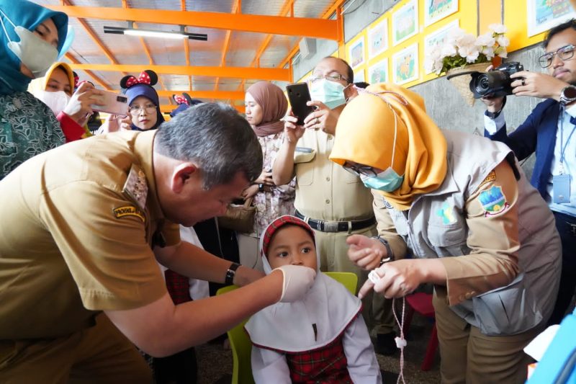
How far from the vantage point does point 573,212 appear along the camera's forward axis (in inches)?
65.7

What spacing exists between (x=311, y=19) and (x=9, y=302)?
5.96 m

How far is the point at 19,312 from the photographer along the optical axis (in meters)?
1.04

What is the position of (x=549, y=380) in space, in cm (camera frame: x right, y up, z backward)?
(35, -25, -45)

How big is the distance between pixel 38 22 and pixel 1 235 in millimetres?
1325

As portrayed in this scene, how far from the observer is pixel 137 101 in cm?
275

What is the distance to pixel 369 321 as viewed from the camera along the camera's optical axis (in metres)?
2.42

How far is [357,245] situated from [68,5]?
7.09m

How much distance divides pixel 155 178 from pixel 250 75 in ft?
28.6

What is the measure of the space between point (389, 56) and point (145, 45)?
7030mm

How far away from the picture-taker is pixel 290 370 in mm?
1458

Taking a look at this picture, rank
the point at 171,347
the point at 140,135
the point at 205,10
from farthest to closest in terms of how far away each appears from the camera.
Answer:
the point at 205,10 → the point at 140,135 → the point at 171,347

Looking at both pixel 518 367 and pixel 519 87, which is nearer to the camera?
pixel 518 367

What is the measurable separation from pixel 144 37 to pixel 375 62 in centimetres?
628

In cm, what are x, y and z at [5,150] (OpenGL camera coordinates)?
(-123, 18, -147)

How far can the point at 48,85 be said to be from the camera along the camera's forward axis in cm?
210

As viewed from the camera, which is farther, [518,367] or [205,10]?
[205,10]

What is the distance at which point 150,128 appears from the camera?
2.74 m

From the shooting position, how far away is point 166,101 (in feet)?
60.6

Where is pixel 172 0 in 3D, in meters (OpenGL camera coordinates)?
(-2.16, 3.58, -6.28)

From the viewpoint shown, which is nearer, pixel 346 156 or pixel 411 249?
pixel 346 156

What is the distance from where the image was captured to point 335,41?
243 inches

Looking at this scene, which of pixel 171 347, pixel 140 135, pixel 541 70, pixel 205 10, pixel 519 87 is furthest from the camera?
pixel 205 10
